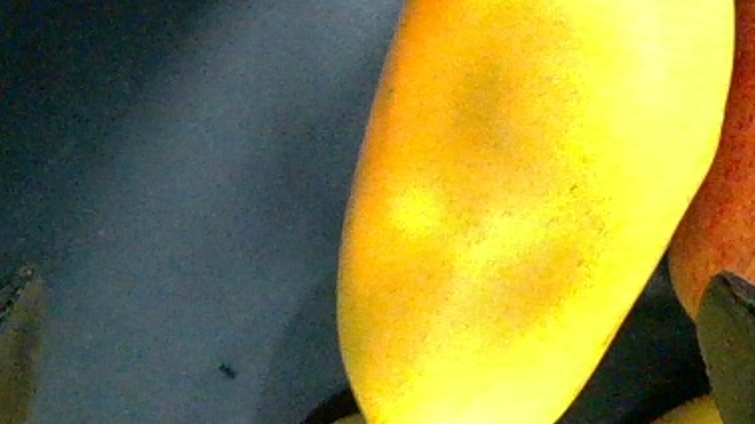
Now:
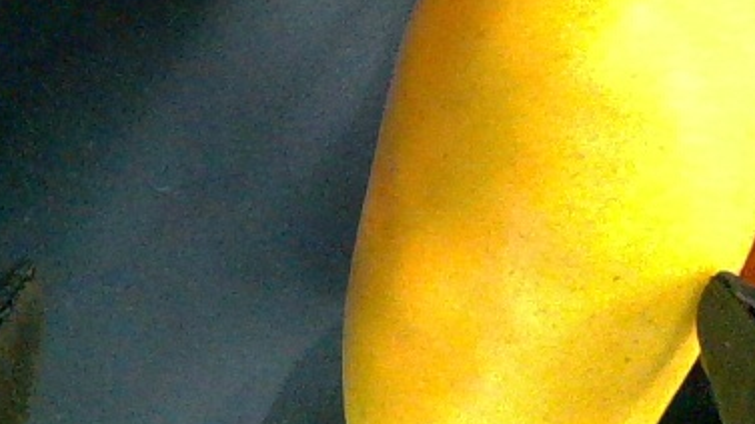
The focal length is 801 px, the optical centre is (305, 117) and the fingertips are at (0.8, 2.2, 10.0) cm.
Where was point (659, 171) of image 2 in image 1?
[620, 94]
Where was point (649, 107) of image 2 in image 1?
[613, 39]
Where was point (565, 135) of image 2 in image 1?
[537, 62]
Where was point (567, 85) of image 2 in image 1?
[542, 18]
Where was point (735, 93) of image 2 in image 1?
[695, 28]
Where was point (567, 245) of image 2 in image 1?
[533, 159]
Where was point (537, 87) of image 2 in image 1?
[516, 20]
